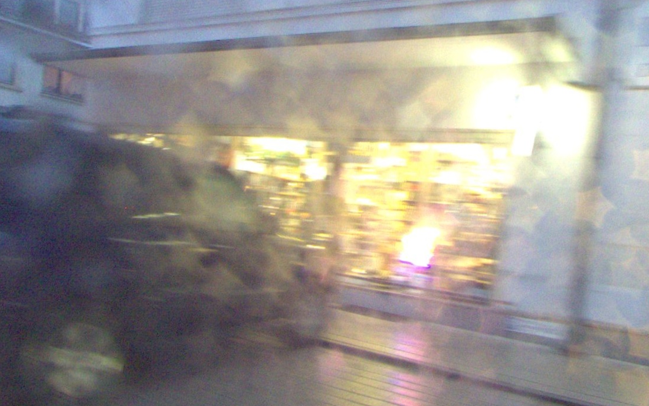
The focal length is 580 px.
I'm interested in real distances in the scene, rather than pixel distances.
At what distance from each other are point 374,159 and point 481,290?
2.50 metres

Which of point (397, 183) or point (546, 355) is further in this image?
point (397, 183)

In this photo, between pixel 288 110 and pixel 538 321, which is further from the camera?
pixel 288 110

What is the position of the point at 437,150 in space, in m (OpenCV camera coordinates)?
(1.71, -0.76, 8.72)

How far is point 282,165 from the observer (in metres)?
10.4

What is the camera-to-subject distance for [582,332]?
22.5 feet

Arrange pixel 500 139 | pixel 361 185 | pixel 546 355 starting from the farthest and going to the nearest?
1. pixel 361 185
2. pixel 500 139
3. pixel 546 355

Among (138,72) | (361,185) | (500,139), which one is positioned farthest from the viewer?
(138,72)

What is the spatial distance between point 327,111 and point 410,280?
2888mm

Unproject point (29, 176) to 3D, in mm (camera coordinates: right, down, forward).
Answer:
(-1791, -149, 3709)

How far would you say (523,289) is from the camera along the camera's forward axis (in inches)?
295

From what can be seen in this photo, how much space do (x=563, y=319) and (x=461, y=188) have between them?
7.71ft

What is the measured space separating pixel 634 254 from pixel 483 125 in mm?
2533

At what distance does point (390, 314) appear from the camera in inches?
330

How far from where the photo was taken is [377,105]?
8.88 meters

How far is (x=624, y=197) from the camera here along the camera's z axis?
22.6 ft

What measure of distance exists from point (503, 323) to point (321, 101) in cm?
436

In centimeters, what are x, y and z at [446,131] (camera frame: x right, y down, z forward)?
(174, -97, 820)

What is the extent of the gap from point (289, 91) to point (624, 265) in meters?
5.74

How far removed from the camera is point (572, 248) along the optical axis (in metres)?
7.19

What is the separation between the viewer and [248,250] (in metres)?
5.24

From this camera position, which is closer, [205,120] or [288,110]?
[288,110]

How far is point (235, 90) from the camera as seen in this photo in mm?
10487
